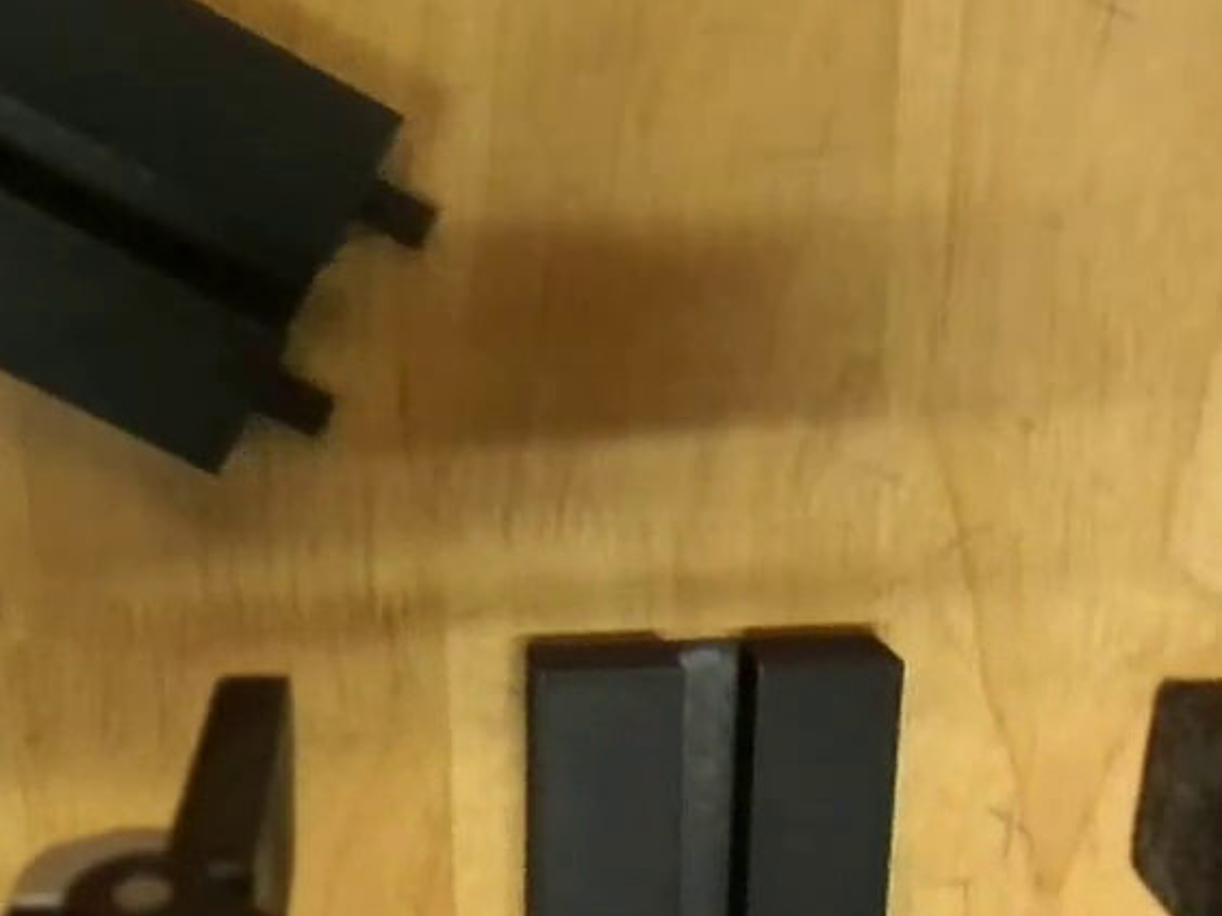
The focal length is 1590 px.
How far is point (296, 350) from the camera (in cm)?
26.5
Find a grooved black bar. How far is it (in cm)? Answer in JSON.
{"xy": [825, 680], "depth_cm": 27.6}
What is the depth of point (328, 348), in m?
0.27
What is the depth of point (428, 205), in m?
0.26
